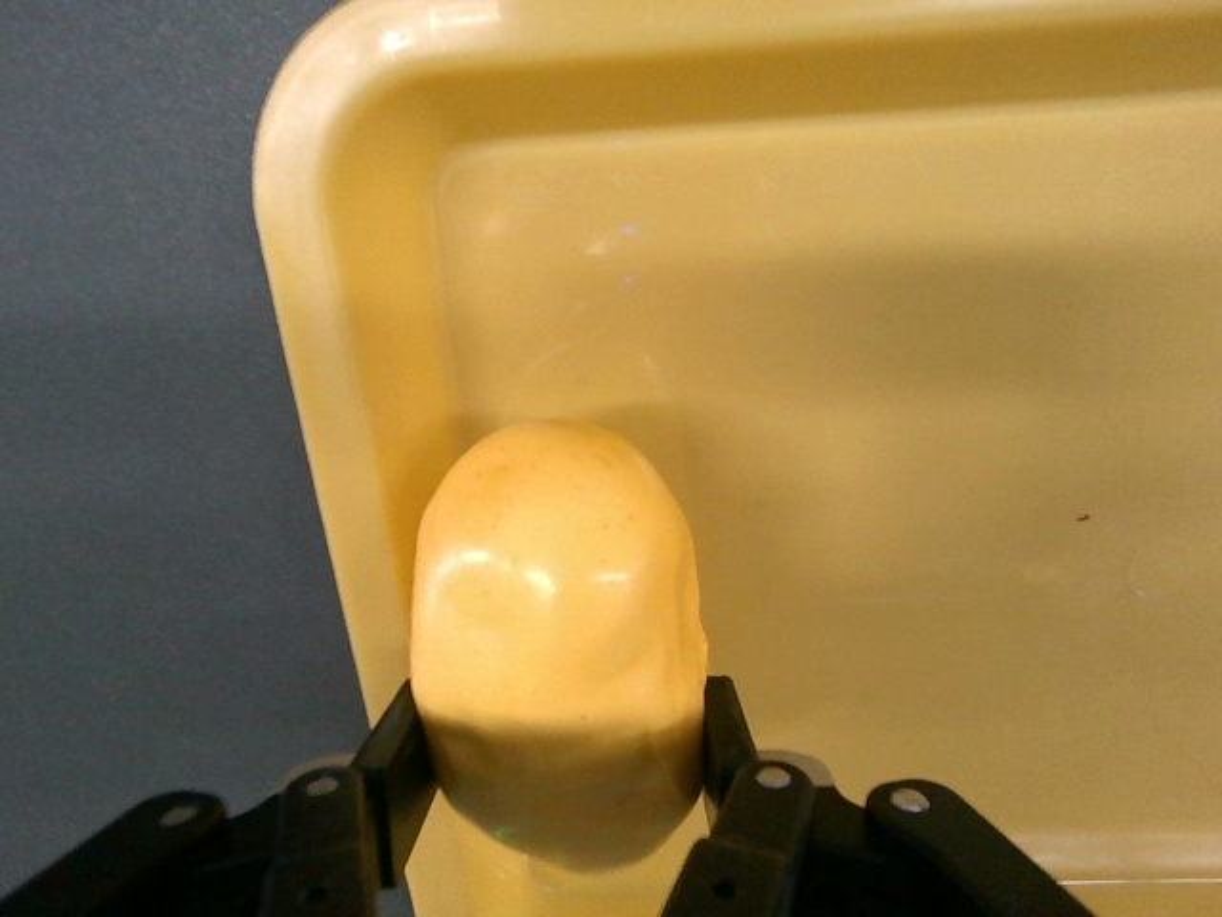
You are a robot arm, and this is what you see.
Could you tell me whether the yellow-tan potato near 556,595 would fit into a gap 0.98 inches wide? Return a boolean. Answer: False
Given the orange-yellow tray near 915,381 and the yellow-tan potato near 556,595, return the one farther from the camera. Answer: It would be the orange-yellow tray.
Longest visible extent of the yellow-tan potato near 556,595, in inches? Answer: 3.5 inches, roughly.
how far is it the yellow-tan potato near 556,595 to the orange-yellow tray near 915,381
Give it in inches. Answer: Looks like 3.9 inches.
